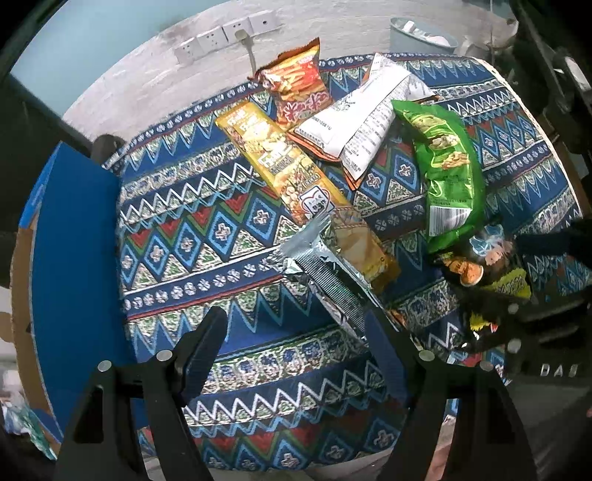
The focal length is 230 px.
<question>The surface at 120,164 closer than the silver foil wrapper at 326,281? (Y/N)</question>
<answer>N</answer>
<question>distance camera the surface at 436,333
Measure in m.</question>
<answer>0.143m</answer>
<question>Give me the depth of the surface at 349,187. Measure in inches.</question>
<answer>7.4in</answer>
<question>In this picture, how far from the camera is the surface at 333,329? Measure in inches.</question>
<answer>6.3in</answer>
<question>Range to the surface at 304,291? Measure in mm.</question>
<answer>173mm</answer>
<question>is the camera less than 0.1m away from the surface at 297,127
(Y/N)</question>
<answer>N</answer>
